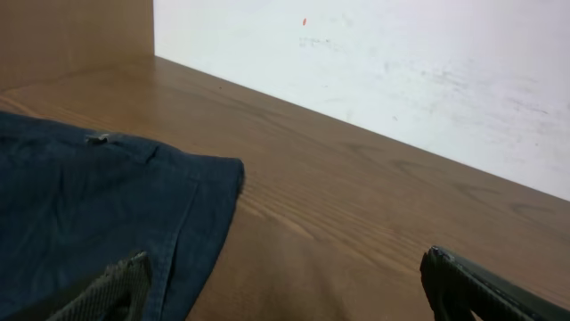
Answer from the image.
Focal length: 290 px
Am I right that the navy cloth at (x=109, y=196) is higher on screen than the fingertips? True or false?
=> true
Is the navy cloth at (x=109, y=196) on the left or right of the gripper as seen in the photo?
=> left
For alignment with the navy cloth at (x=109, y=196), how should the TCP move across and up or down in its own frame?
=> 182 millimetres left / 91 millimetres down
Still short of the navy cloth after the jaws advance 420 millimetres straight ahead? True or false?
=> false
